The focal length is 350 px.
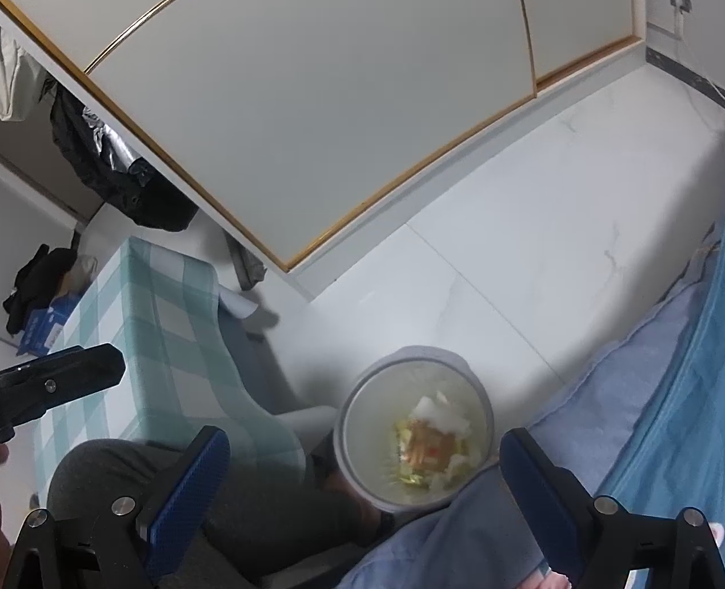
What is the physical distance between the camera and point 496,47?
603mm

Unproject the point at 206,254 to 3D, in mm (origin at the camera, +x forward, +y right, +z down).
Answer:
(1153, -546, -150)

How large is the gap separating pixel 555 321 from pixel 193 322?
67.1cm

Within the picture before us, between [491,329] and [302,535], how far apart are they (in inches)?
20.10

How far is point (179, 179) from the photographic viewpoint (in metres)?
0.495

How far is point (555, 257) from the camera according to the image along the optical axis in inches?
26.94

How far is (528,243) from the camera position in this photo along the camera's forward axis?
72.4 cm

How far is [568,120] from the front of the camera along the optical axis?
0.841m

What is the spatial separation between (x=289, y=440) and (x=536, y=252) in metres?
0.622

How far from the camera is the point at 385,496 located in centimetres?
39.1

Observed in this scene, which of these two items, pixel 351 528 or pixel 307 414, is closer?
pixel 351 528

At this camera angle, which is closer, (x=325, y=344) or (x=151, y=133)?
(x=151, y=133)

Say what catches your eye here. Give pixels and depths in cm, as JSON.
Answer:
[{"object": "bin", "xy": [357, 421], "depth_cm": 47.0}]

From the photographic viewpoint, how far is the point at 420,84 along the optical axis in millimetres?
604

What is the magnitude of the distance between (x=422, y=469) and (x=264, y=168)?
1.860 feet

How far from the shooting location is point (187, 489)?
77mm

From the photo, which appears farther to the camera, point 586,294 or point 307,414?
point 586,294

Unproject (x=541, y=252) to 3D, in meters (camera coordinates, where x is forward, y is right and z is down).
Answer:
(0.701, 0.391, -0.099)
